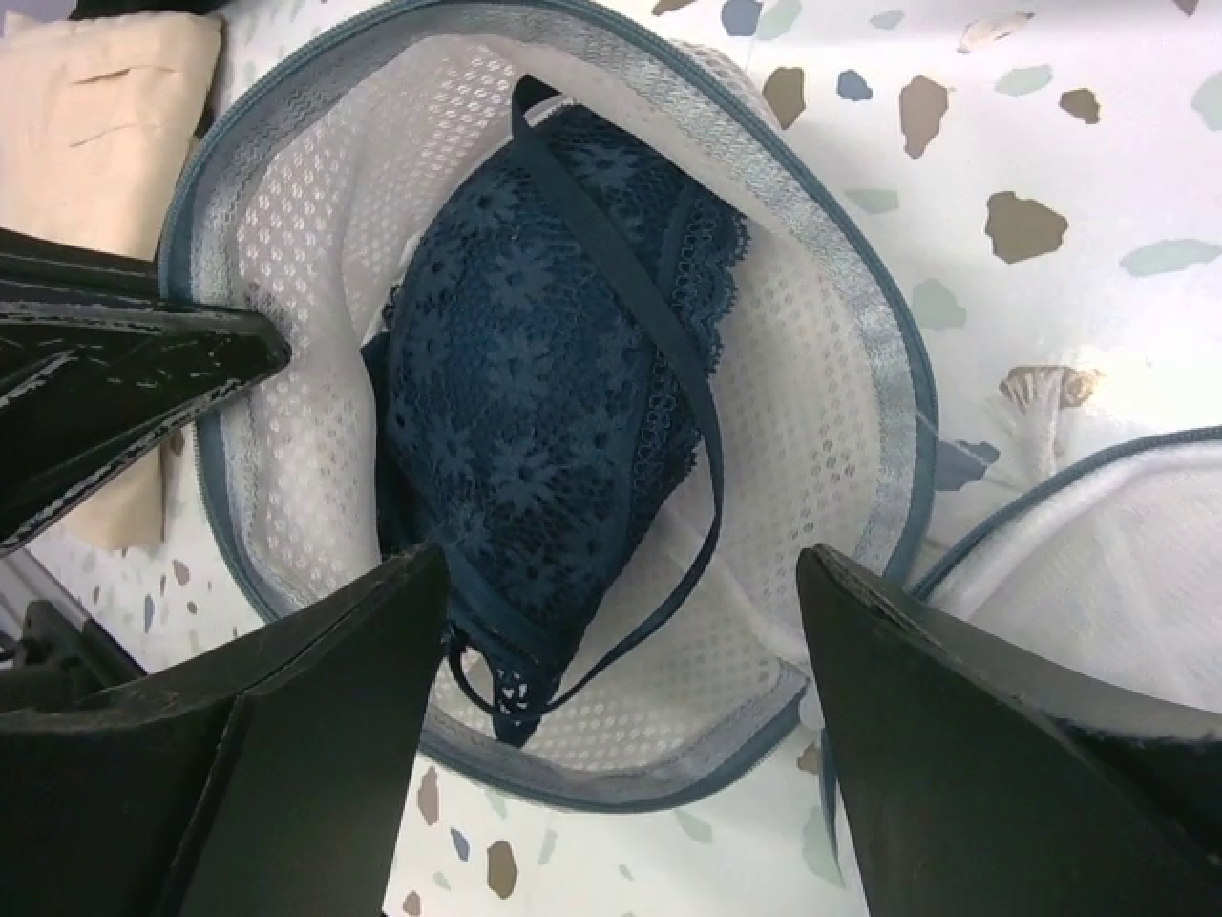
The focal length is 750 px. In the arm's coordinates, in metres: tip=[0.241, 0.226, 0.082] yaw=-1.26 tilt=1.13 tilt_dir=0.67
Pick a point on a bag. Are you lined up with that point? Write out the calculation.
Bag: at (312, 190)
Going straight down, the gripper lands at: (769, 564)
Gap right in the image ~ -0.046 m
Gap up in the image ~ 0.075 m
Image right, in the arm's axes = (cos(yaw), sin(yaw)) = (cos(-1.26), sin(-1.26)) = (0.306, -0.952)
Image up, in the arm's axes = (-sin(yaw), cos(yaw)) = (0.952, 0.306)
Move = gap right * image right + gap up * image up = -0.046 * (0.306, -0.952) + 0.075 * (0.952, 0.306) = (0.057, 0.067) m
Target = tip + move = (0.241, 0.226) + (0.057, 0.067) = (0.298, 0.293) m
Distance to move = sqrt(0.057**2 + 0.067**2) = 0.088 m
Lined up (within 0.02 m)? 0.088 >= 0.02, so no
